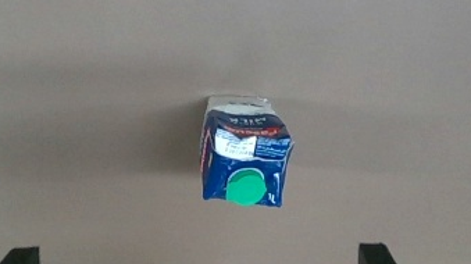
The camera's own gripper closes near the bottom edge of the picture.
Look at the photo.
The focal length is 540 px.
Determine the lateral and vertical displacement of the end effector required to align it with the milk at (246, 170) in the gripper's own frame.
0.023m right, then 0.068m down

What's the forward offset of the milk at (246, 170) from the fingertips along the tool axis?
0.283m

